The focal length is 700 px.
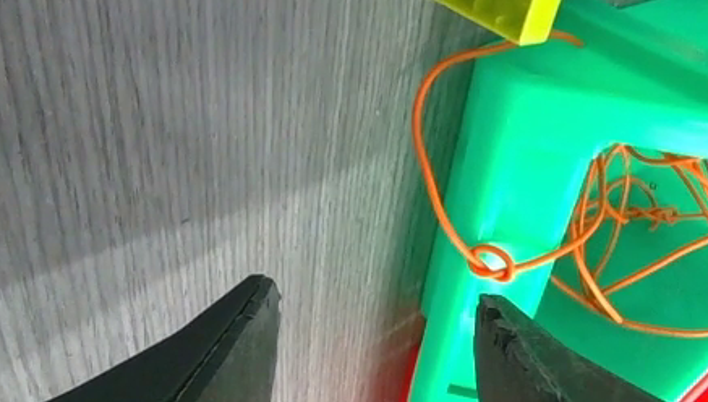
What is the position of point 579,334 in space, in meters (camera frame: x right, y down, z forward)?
(0.079, 0.047, 0.239)

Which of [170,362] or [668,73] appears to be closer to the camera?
[170,362]

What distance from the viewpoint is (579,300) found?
24.7 centimetres

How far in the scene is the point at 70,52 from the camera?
0.116m

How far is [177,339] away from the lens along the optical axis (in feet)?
0.358

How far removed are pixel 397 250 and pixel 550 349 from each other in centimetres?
11.2

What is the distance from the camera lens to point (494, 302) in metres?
0.130

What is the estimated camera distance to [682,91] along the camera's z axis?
0.161 m

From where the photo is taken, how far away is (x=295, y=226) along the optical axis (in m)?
0.176

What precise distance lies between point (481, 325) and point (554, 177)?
1.91 inches

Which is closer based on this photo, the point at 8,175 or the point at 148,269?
the point at 8,175

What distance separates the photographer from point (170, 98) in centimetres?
13.3

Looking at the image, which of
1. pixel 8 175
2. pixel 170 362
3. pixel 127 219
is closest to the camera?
pixel 170 362

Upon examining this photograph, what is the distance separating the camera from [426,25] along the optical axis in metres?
0.168

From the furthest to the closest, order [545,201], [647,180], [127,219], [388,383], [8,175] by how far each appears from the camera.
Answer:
[647,180] → [388,383] → [545,201] → [127,219] → [8,175]

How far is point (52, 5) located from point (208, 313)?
0.181 feet

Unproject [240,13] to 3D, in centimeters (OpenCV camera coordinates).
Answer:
(-2.1, -3.5, 13.3)

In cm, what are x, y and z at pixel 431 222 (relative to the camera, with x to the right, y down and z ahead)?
(2.5, 0.7, 21.9)

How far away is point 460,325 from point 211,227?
7.5cm

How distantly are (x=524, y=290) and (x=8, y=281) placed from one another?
121 mm

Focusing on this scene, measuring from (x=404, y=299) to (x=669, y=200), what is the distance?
0.138 meters

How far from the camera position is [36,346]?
143mm

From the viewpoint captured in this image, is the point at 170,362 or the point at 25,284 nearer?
the point at 170,362
